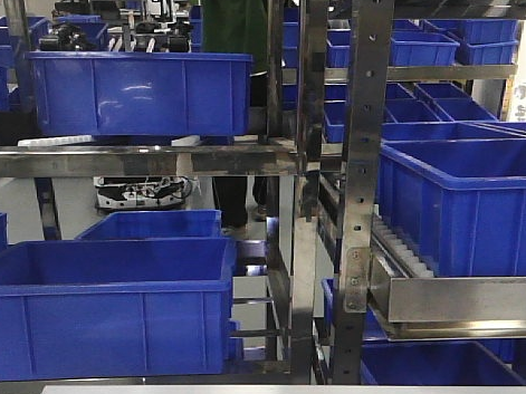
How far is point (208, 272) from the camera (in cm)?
125.0
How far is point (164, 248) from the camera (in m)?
1.231
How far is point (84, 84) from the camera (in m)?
1.184
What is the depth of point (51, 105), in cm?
119.7
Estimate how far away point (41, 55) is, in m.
1.141
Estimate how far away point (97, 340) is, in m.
0.938
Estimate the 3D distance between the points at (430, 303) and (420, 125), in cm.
102.4
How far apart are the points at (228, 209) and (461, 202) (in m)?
2.264
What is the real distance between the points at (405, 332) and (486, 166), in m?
0.561
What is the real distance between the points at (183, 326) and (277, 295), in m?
0.535
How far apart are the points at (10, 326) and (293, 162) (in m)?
0.554
